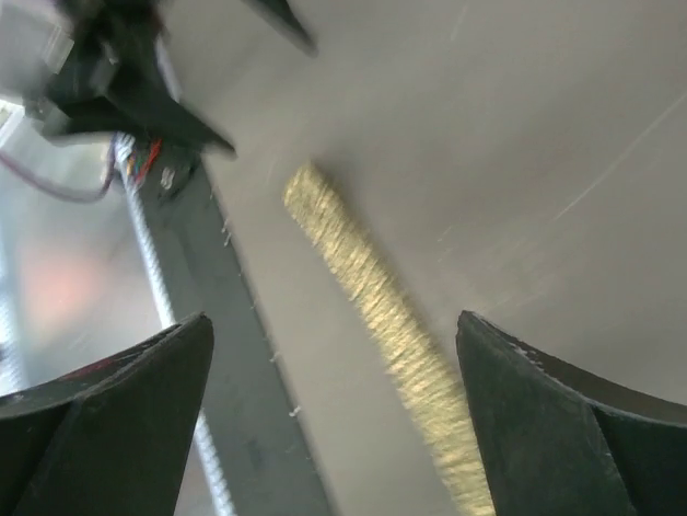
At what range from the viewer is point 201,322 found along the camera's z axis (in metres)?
0.135

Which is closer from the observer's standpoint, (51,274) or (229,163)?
(229,163)

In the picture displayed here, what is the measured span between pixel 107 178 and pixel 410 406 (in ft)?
1.610

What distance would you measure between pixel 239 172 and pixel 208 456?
0.962 ft

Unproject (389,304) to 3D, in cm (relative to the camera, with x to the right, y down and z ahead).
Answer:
(3.9, 3.8, 35.5)

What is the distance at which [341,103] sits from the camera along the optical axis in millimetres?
403

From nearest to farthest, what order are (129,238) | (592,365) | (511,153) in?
(592,365) < (511,153) < (129,238)

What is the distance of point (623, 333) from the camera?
27.4cm

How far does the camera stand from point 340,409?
367 mm

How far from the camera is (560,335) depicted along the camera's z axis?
291mm

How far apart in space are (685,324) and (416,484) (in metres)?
0.215

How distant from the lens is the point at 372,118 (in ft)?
1.262

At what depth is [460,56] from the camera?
1.149ft

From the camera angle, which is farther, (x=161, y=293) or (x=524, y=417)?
(x=161, y=293)

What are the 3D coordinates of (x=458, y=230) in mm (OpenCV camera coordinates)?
(90, -21, 335)

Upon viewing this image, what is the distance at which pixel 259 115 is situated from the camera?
1.490ft

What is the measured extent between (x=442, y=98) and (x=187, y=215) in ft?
0.994

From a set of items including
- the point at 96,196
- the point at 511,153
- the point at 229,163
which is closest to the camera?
the point at 511,153

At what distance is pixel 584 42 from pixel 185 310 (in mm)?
439

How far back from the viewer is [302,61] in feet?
1.421

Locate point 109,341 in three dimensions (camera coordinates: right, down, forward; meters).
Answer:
(-0.289, 0.103, 0.526)

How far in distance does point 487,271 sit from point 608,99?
14.4 cm
